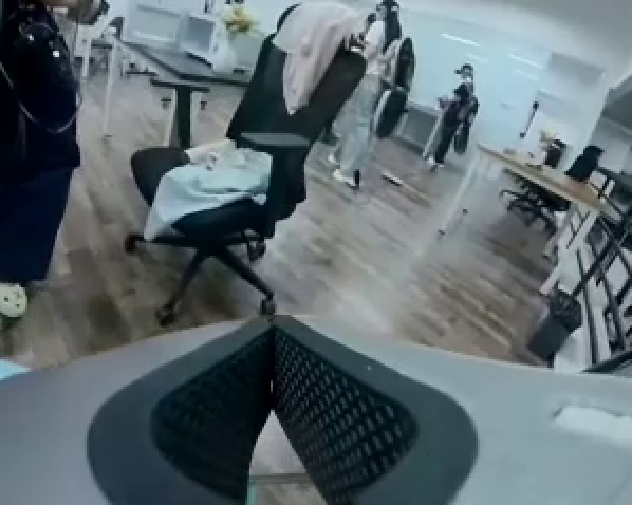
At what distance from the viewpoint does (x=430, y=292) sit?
1855 millimetres

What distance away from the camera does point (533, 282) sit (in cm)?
242.1

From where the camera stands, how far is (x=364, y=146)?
268.2 centimetres

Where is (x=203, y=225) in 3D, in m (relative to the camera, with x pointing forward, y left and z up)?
(0.887, 0.319, 0.070)

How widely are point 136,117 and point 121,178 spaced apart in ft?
3.841

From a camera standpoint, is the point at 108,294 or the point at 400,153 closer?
the point at 108,294

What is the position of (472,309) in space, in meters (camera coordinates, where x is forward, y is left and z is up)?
(1.852, -0.894, -0.356)

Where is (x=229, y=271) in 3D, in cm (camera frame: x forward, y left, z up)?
(142.4, 38.1, -9.4)

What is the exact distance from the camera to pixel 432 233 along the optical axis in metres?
2.512

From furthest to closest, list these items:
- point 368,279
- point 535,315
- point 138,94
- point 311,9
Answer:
point 138,94, point 535,315, point 368,279, point 311,9

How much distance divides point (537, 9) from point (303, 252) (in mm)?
5544

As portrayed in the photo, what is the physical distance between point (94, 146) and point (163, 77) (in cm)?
115.9

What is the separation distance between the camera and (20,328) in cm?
80.9

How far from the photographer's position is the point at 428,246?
91.10 inches

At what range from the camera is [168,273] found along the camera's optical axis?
1.270 metres

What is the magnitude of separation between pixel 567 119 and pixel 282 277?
5.405 meters

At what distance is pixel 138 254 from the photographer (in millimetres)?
1274

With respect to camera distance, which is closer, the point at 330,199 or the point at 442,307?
the point at 442,307

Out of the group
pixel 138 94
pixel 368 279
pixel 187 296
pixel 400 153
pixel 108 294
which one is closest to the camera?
pixel 108 294

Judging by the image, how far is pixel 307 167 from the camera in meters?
2.769

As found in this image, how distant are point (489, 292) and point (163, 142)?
2.556 m

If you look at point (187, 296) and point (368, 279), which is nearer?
point (187, 296)

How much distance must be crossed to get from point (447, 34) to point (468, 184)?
12.997 feet
